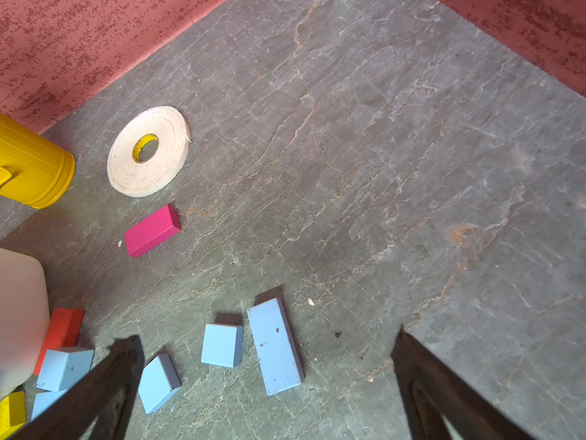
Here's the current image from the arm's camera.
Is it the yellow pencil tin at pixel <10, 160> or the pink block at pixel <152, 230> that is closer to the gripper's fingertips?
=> the pink block
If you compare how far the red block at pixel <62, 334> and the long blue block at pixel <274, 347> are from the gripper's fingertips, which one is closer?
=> the long blue block
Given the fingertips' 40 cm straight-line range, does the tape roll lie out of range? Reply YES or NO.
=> NO
